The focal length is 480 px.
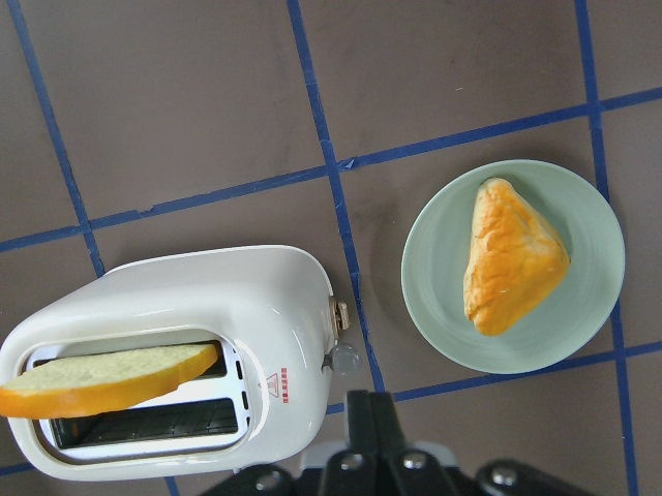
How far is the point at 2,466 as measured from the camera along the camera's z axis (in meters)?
0.529

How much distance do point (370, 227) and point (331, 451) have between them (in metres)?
0.337

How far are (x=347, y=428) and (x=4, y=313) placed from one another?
493 millimetres

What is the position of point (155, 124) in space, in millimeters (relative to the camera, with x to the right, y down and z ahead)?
(-167, -111, 440)

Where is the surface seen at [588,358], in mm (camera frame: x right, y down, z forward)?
(249, 112, 473)

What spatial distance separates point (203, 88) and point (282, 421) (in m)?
0.296

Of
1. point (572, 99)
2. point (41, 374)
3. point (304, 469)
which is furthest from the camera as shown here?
point (572, 99)

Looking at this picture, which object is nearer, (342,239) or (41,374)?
(41,374)

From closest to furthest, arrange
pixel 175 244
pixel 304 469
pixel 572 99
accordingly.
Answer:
pixel 304 469
pixel 572 99
pixel 175 244

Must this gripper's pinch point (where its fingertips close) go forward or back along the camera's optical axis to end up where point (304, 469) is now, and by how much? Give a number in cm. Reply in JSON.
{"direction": "back", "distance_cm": 3.2}

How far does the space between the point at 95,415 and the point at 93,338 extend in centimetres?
9.2

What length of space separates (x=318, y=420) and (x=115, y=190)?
293 mm

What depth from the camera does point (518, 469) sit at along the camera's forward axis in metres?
0.105

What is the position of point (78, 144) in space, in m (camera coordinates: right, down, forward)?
(-0.243, -0.095, 0.447)

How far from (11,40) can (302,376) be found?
1.311 ft

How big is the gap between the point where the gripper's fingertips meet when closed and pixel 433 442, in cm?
38.0

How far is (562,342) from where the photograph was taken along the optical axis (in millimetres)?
452

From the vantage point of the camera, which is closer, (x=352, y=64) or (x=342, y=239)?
(x=352, y=64)

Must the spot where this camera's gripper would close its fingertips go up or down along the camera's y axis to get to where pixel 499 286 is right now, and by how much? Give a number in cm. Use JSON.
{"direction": "up", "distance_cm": 2.4}

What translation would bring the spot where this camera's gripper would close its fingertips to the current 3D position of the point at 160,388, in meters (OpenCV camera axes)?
(-0.106, 0.017, 0.097)

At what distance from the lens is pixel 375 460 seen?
0.115 m

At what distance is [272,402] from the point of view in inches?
12.38

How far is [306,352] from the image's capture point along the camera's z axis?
31.6 cm

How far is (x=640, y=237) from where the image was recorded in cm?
44.6

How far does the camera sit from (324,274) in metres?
0.449

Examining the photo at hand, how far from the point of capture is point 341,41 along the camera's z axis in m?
0.419
